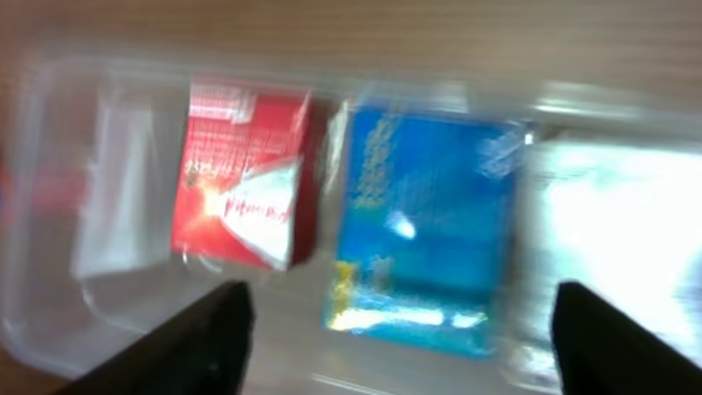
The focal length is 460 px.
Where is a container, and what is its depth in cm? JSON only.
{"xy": [96, 281], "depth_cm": 30.3}
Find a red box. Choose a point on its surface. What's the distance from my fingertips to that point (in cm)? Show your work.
Where the fingertips would meet: pixel (393, 307), depth ~ 9.5 cm
Red box: pixel (250, 189), depth ~ 24.2 cm
Forward = object depth - fingertip depth = 24.2 - 9.5 = 14.7 cm
Right of the fingertips ~ -7.6 cm
Down from the fingertips ~ -0.8 cm
Total distance = sqrt(forward**2 + right**2 + down**2) = sqrt(14.7**2 + (-7.6)**2 + (-0.8)**2) = 16.6 cm
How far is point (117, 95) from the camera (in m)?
0.299
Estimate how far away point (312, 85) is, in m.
0.270
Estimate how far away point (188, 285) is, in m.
0.288
